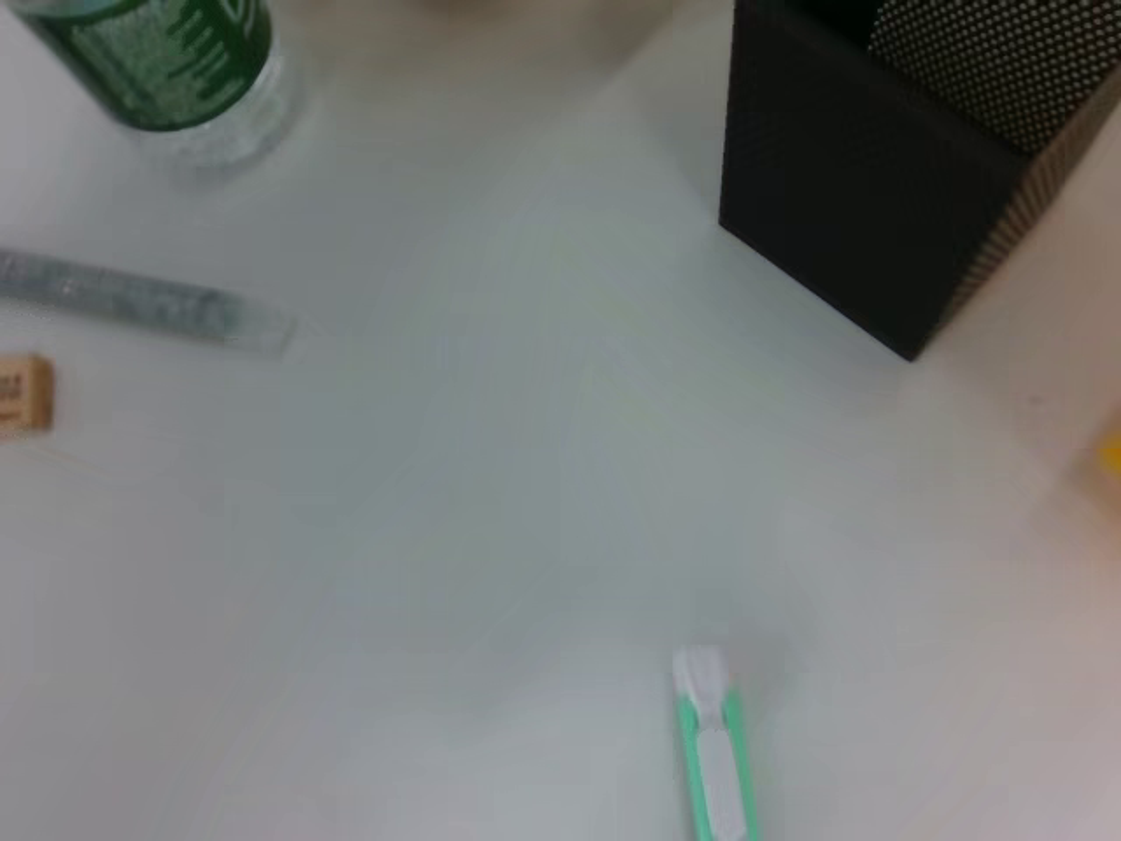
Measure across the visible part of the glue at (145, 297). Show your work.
True span ≈ 1.6 cm
Edge pixels: (139, 328), (150, 276)
Span in the image = √((150 - 139)² + (328 - 276)²) = 53 px
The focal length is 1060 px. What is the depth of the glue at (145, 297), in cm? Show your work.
Distance = focal length × true span / span in the image = 1060 × 1.6 / 53 = 32.0 cm
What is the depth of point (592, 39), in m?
0.34
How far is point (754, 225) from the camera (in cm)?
30.2
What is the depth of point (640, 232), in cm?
32.1
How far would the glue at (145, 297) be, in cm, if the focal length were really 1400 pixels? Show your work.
Distance = focal length × true span / span in the image = 1400 × 1.6 / 53 = 42.3 cm
